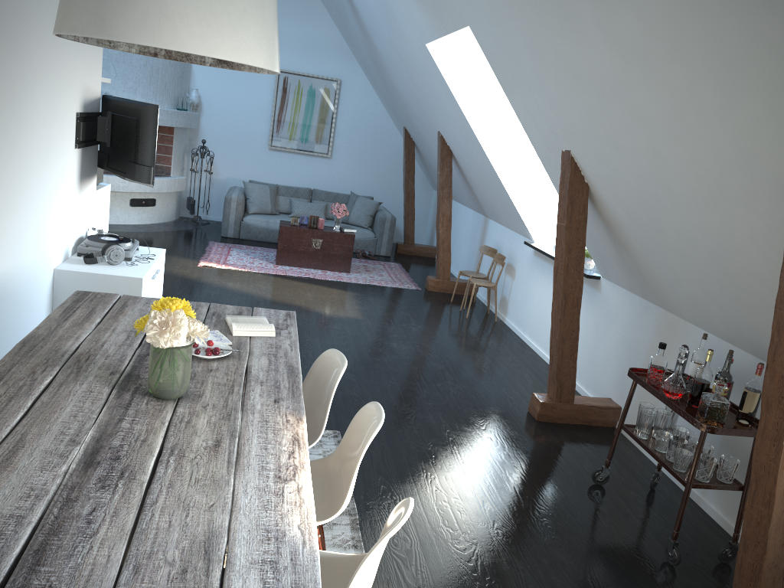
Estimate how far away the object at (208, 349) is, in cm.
289.6
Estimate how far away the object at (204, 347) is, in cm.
291.1
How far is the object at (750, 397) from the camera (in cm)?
330.1
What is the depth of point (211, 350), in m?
2.909
